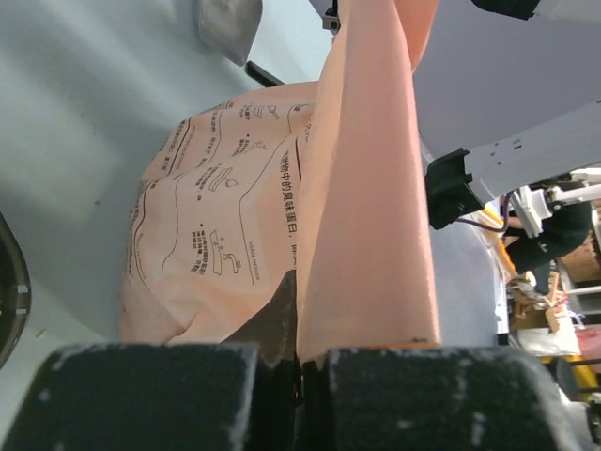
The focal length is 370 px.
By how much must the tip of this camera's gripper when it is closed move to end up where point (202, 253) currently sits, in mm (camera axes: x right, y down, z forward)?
(-53, -4, 48)

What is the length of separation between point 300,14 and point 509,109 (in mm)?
460

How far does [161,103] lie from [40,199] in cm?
14.0

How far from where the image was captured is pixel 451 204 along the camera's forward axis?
508mm

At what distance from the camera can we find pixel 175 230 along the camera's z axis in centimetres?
21.0

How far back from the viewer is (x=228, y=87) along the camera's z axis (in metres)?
0.406

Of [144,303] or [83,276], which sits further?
[83,276]

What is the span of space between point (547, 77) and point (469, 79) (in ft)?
0.436

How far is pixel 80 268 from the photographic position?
25.3 centimetres

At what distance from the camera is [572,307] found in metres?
2.323

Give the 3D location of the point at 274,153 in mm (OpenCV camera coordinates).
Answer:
(-15, -40, 195)

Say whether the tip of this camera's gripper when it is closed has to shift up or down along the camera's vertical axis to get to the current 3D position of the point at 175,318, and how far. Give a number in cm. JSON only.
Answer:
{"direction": "down", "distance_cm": 3.2}

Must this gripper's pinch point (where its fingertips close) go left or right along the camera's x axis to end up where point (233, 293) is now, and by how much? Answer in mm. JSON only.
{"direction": "left", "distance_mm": 33}

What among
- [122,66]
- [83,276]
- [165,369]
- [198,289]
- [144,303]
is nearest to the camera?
[165,369]

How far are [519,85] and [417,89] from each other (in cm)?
18.8

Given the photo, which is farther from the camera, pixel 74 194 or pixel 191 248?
pixel 74 194

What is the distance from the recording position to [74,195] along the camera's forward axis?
26.2 cm

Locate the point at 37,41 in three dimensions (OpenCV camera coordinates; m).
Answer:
(-0.198, -0.139, 0.270)

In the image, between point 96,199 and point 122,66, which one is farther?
point 122,66

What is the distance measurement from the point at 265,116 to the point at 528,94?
684 mm

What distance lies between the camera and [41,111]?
0.261 meters

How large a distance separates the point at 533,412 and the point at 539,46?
0.795 metres

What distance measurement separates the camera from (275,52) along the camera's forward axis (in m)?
0.487

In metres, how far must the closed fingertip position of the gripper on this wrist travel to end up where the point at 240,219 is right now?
0.053

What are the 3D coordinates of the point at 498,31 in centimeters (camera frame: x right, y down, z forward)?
(34.3, -34.7, 64.1)

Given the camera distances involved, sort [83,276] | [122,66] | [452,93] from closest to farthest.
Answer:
[83,276] → [122,66] → [452,93]

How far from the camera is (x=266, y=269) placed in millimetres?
177
